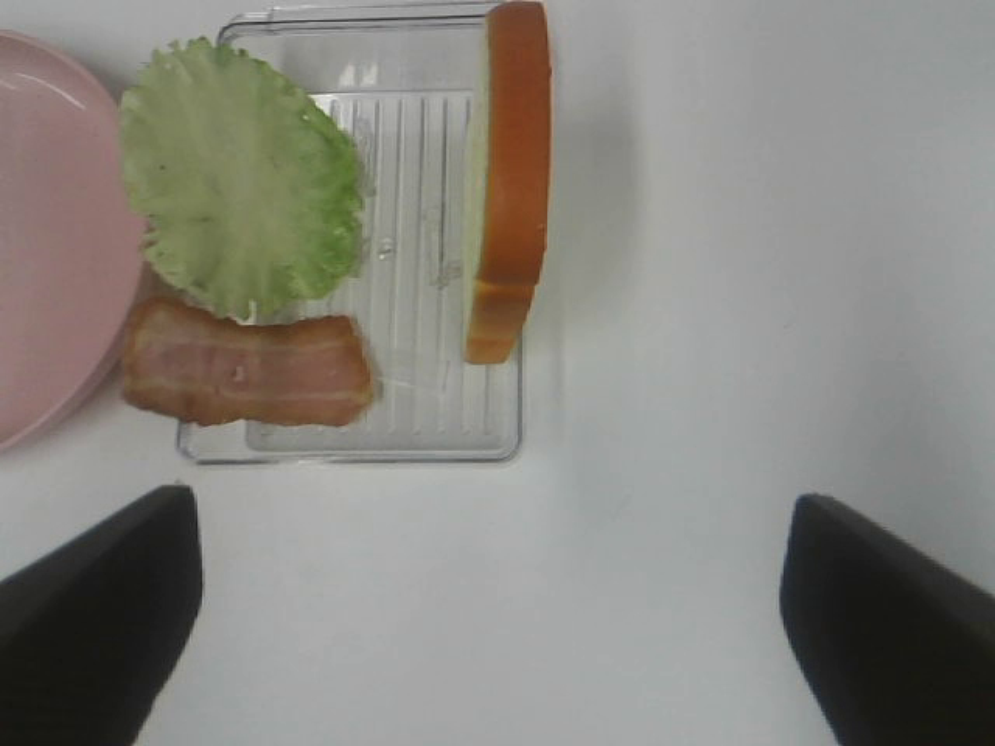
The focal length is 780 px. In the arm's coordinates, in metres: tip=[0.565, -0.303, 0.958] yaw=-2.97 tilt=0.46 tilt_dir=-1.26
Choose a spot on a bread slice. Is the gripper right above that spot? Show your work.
Bread slice: at (509, 117)
Where the gripper would land: (519, 461)
Offset right in the picture ≈ -0.001 m
Offset up in the picture ≈ 0.102 m
Picture right, in the arm's axes = (cos(yaw), sin(yaw)) = (cos(-2.97), sin(-2.97)) = (-0.985, -0.171)
Picture up, in the arm's axes = (-sin(yaw), cos(yaw)) = (0.171, -0.985)
Move = offset right * picture right + offset up * picture up = -0.001 * (-0.985, -0.171) + 0.102 * (0.171, -0.985) = (0.018, -0.100) m
Goal = tip + move = (0.565, -0.303) + (0.018, -0.100) = (0.583, -0.403) m
Distance to move = sqrt(0.018^2 + (-0.100)^2) = 0.102 m
Lined up (within 0.02 m)? 0.102 >= 0.02, so no
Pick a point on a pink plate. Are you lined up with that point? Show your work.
Pink plate: at (70, 233)
Where the gripper would land: (519, 461)
Offset right in the picture ≈ -0.203 m
Offset up in the picture ≈ 0.101 m
Picture right, in the arm's axes = (cos(yaw), sin(yaw)) = (cos(-2.97), sin(-2.97)) = (-0.985, -0.171)
Picture up, in the arm's axes = (-sin(yaw), cos(yaw)) = (0.171, -0.985)
Move = offset right * picture right + offset up * picture up = -0.203 * (-0.985, -0.171) + 0.101 * (0.171, -0.985) = (0.217, -0.065) m
Goal = tip + move = (0.565, -0.303) + (0.217, -0.065) = (0.782, -0.368) m
Distance to move = sqrt(0.217^2 + (-0.065)^2) = 0.227 m
Lined up (within 0.02 m)? 0.227 >= 0.02, so no
